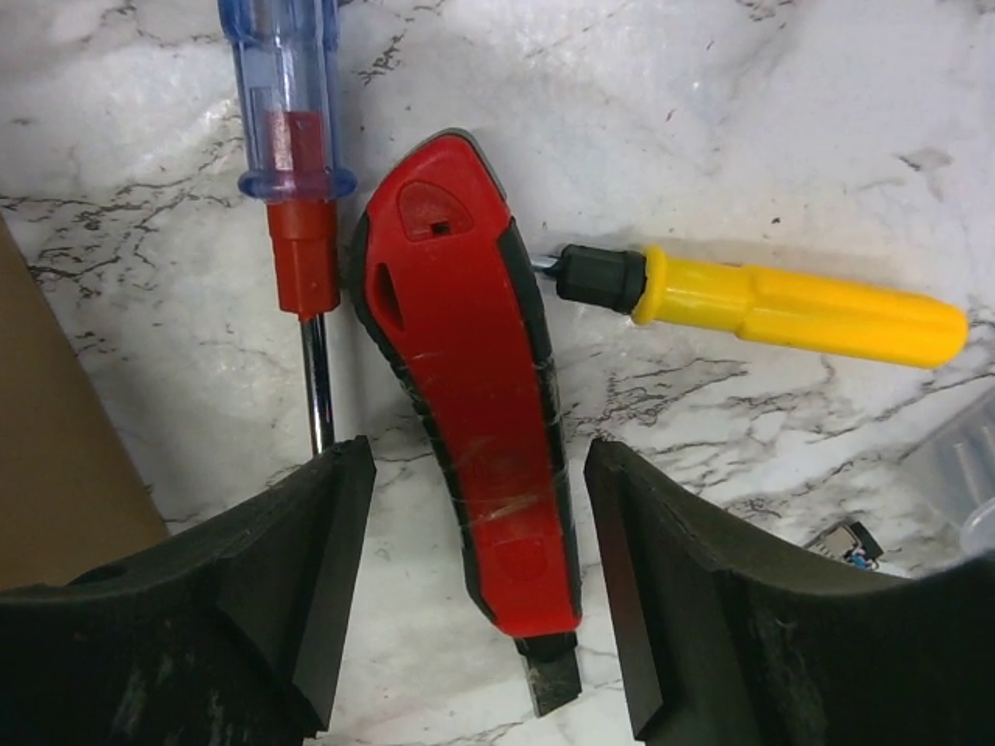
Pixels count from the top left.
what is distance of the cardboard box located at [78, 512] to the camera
13.7 centimetres.

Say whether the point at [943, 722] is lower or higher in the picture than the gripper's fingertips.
Lower.

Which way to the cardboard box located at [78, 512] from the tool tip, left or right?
Left.

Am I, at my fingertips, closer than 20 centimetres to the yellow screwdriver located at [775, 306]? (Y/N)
Y.

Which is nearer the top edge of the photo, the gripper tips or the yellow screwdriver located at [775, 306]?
The yellow screwdriver located at [775, 306].

